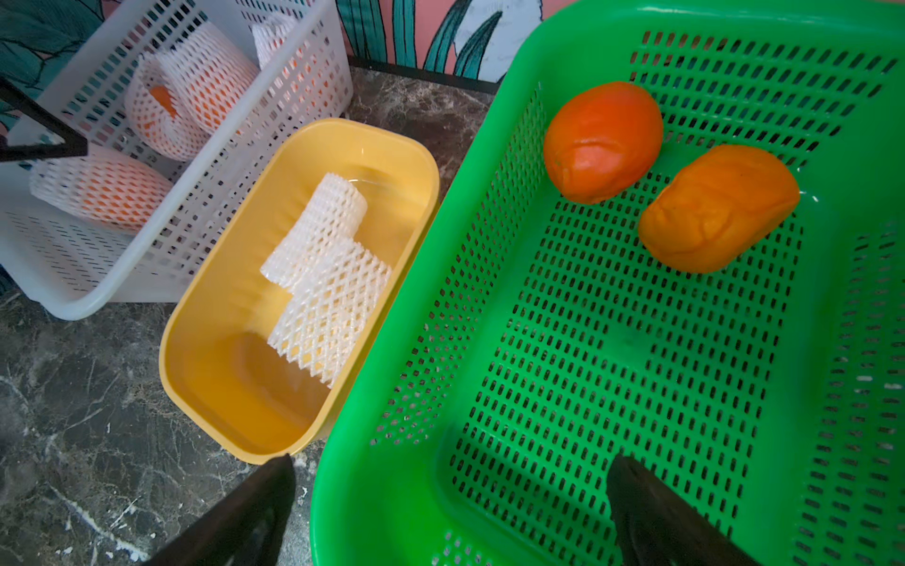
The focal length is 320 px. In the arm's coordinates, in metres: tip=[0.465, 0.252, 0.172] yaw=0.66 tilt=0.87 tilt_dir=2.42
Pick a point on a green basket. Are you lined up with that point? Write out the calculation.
Green basket: pixel (554, 354)
Where the gripper would land if it went straight down: (493, 447)
Offset right in the picture ≈ 0.048 m
Offset up in the picture ≈ 0.060 m
Picture right, in the arm's axes = (cos(yaw), sin(yaw)) = (cos(0.66), sin(0.66)) = (0.790, 0.613)
Picture up, in the arm's axes = (-sin(yaw), cos(yaw)) = (-0.613, 0.790)
Move = offset right × picture right + offset up × picture up = 0.048 × (0.790, 0.613) + 0.060 × (-0.613, 0.790) = (0.001, 0.077) m
Goal = tip + move = (0.465, 0.252) + (0.001, 0.077) = (0.466, 0.329) m
Length of the move = √(0.001² + 0.077²) = 0.077 m
Lined up (within 0.02 m)? 0.077 ≥ 0.02, so no
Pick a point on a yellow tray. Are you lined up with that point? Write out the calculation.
Yellow tray: pixel (256, 402)
Where the gripper would land if it went straight down: (493, 447)
Offset right in the picture ≈ -0.201 m
Offset up in the picture ≈ 0.028 m
Picture right, in the arm's axes = (cos(yaw), sin(yaw)) = (cos(0.66), sin(0.66)) = (0.790, 0.613)
Picture up, in the arm's axes = (-sin(yaw), cos(yaw)) = (-0.613, 0.790)
Move = offset right × picture right + offset up × picture up = -0.201 × (0.790, 0.613) + 0.028 × (-0.613, 0.790) = (-0.176, -0.101) m
Goal = tip + move = (0.465, 0.252) + (-0.176, -0.101) = (0.289, 0.151) m
Length of the move = √((-0.176)² + (-0.101)²) = 0.203 m
Lined up (within 0.02 m)? 0.203 ≥ 0.02, so no
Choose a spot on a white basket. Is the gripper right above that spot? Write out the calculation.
White basket: pixel (77, 266)
Where the gripper would land if it went straight down: (493, 447)
Offset right in the picture ≈ -0.354 m
Offset up in the picture ≈ 0.131 m
Picture right, in the arm's axes = (cos(yaw), sin(yaw)) = (cos(0.66), sin(0.66)) = (0.790, 0.613)
Picture up, in the arm's axes = (-sin(yaw), cos(yaw)) = (-0.613, 0.790)
Move = offset right × picture right + offset up × picture up = -0.354 × (0.790, 0.613) + 0.131 × (-0.613, 0.790) = (-0.360, -0.114) m
Goal = tip + move = (0.465, 0.252) + (-0.360, -0.114) = (0.105, 0.138) m
Length of the move = √((-0.360)² + (-0.114)²) = 0.378 m
Lined up (within 0.02 m)? 0.378 ≥ 0.02, so no
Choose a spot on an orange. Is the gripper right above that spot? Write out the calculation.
Orange: pixel (604, 132)
Where the gripper would land if it went straight down: (493, 447)
Offset right in the picture ≈ 0.087 m
Offset up in the picture ≈ 0.181 m
Picture right, in the arm's axes = (cos(yaw), sin(yaw)) = (cos(0.66), sin(0.66)) = (0.790, 0.613)
Picture up, in the arm's axes = (-sin(yaw), cos(yaw)) = (-0.613, 0.790)
Move = offset right × picture right + offset up × picture up = 0.087 × (0.790, 0.613) + 0.181 × (-0.613, 0.790) = (-0.042, 0.196) m
Goal = tip + move = (0.465, 0.252) + (-0.042, 0.196) = (0.423, 0.448) m
Length of the move = √((-0.042)² + 0.196²) = 0.200 m
Lined up (within 0.02 m)? 0.200 ≥ 0.02, so no
